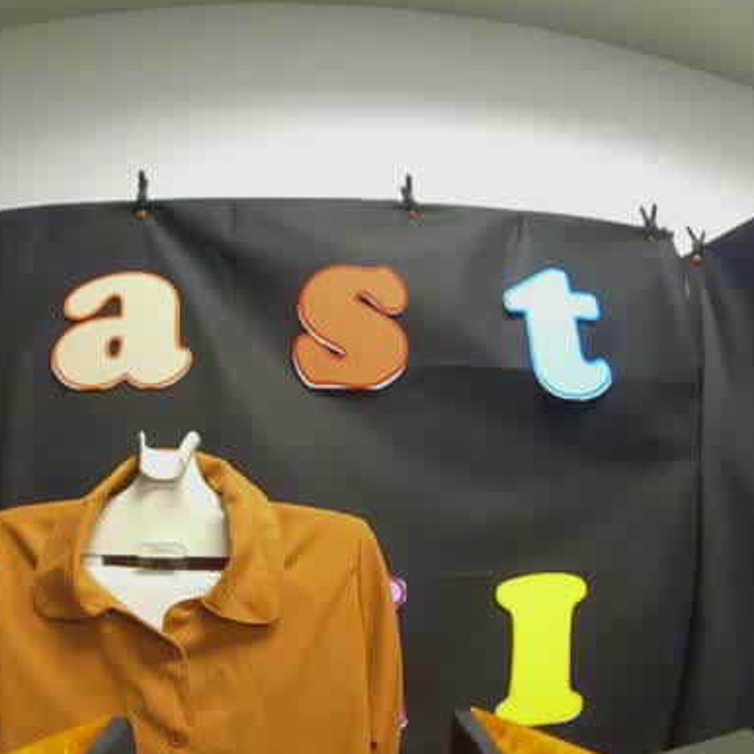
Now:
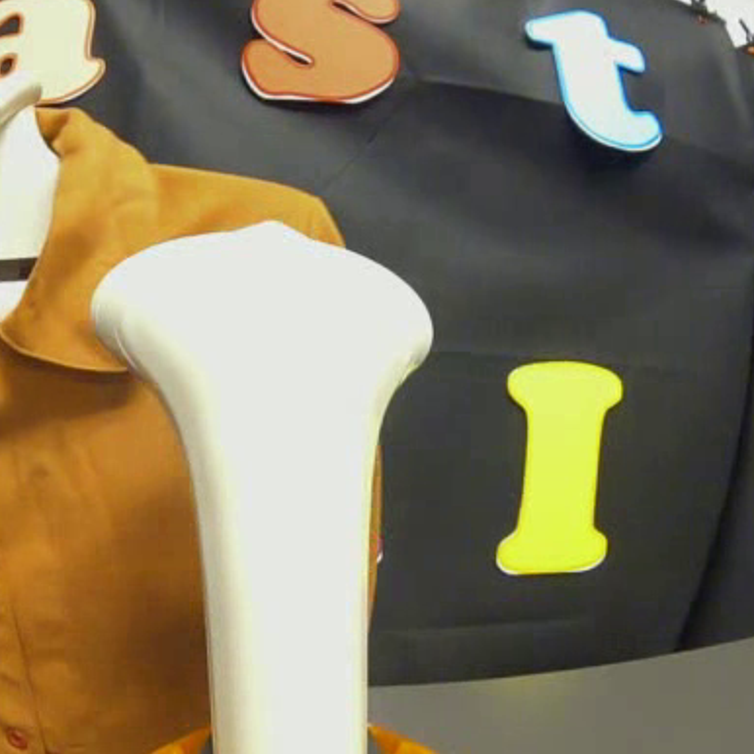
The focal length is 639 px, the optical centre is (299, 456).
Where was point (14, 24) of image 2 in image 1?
[116, 305]
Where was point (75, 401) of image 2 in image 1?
[241, 636]
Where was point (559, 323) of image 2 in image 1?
[535, 544]
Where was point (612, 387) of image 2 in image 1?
[578, 587]
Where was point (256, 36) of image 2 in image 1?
[303, 330]
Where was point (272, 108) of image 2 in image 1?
[317, 394]
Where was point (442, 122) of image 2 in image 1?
[440, 395]
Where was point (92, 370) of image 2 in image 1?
[252, 622]
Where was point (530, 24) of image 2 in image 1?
[507, 293]
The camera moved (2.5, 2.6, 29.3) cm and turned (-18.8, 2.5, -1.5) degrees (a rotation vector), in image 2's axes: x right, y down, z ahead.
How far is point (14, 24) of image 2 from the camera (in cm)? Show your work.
Match in image 1: (116, 305)
Lens distortion: too large to triangulate
Depth by eye ≈ 57.4 cm
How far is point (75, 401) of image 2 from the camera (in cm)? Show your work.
Match in image 1: (241, 636)
Lens distortion: too large to triangulate
Depth by eye ≈ 28.6 cm
